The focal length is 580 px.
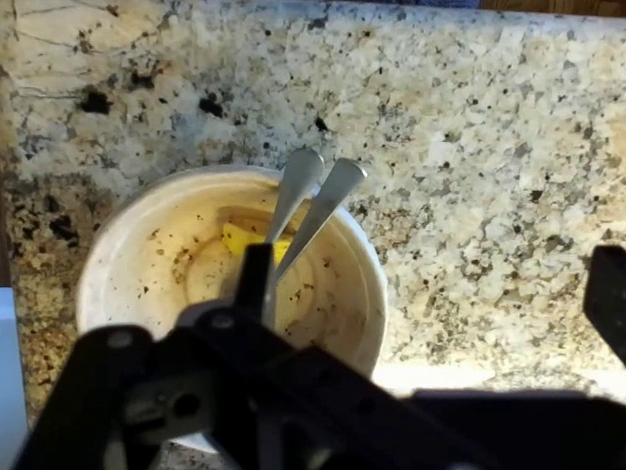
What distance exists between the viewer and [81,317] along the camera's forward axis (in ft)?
1.249

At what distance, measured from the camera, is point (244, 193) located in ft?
1.263

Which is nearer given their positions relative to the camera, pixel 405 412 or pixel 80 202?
pixel 405 412

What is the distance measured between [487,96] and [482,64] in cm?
2.3

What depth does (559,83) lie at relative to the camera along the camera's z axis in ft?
1.317

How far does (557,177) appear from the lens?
422 millimetres

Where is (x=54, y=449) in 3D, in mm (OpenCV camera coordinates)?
(-37, 30, 84)

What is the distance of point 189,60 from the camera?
1.292 feet

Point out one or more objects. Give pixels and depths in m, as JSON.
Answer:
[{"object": "handles", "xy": [322, 208], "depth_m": 0.359}, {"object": "top bowl", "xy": [132, 274], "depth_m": 0.405}]

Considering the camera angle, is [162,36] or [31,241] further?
[31,241]

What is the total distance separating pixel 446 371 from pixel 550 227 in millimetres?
141

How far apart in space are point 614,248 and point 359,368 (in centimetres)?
27.4

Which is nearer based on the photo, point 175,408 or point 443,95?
point 175,408

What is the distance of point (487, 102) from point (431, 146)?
49mm

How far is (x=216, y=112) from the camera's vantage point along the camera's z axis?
405 mm

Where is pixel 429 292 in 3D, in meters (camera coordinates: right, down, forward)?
(0.091, 0.044, 0.448)

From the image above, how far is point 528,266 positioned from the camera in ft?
1.454

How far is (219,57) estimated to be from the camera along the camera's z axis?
1.291 feet
